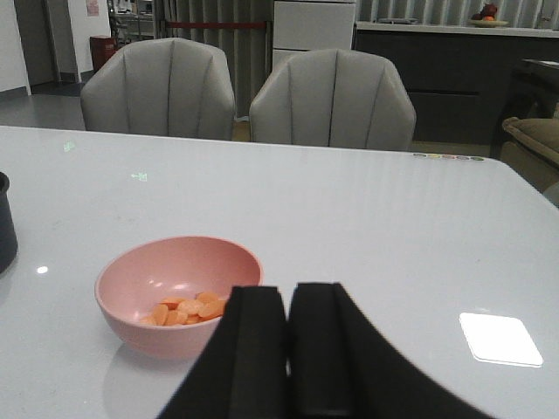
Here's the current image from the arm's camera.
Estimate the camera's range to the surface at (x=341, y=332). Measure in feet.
0.3 feet
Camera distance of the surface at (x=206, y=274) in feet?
1.4 feet
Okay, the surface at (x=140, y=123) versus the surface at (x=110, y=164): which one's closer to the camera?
The surface at (x=110, y=164)
